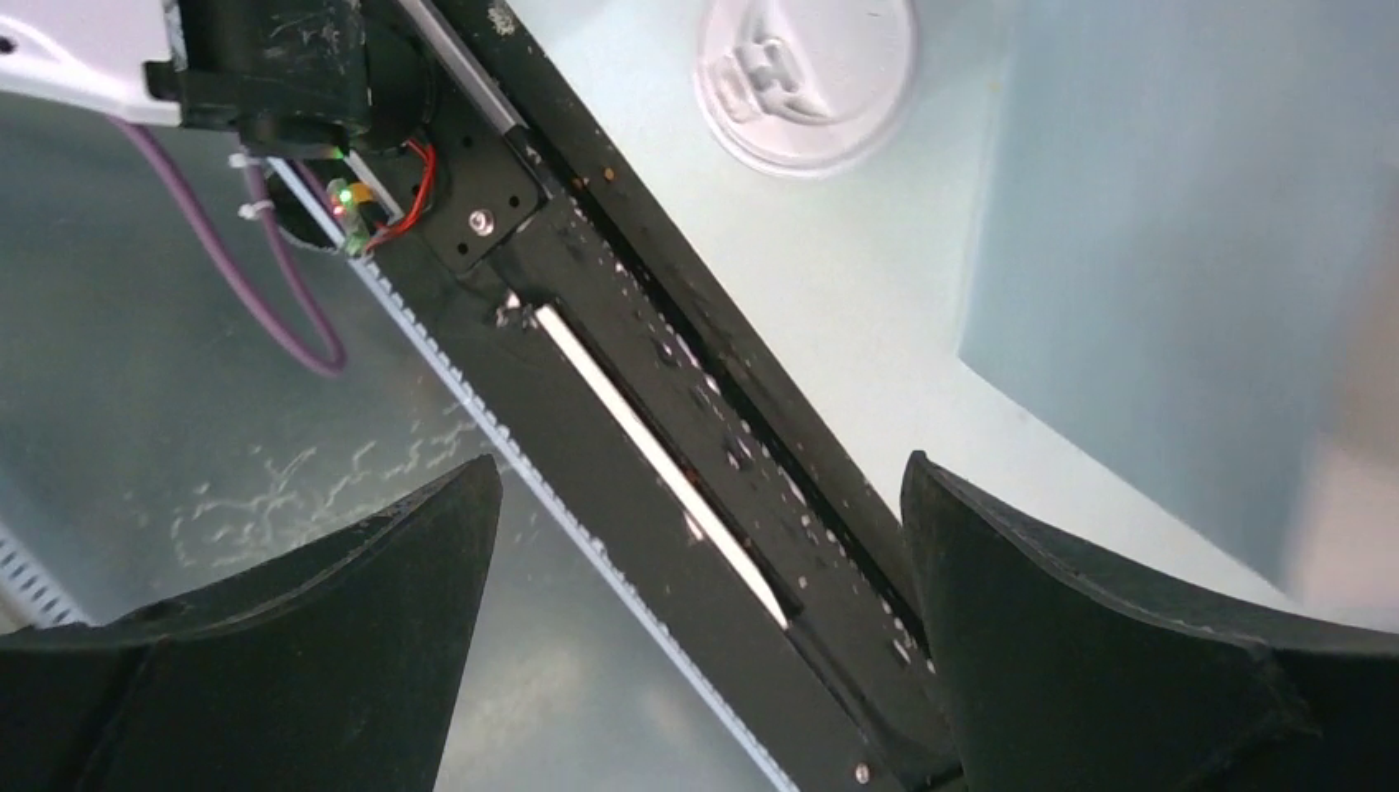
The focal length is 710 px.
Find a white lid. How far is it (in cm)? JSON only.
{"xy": [804, 73], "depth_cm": 26.5}
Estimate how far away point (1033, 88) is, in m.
0.35
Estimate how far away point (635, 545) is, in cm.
42.4
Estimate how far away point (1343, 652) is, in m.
0.05
